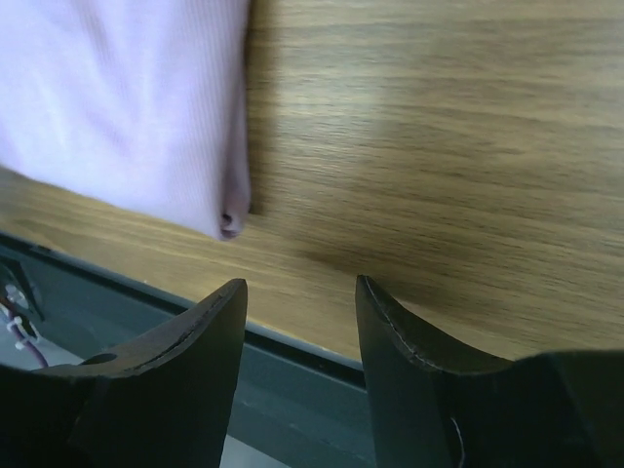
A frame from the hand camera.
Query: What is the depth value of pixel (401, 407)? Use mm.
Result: Estimated at 74 mm.
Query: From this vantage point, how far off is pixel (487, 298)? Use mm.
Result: Depth: 133 mm.
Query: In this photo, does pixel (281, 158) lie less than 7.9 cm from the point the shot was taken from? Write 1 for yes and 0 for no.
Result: 0
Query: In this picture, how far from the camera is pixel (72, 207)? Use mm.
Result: About 233 mm.
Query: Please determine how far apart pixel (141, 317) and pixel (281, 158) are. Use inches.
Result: approx 7.4 in
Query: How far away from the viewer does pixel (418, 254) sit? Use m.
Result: 0.136 m from the camera.
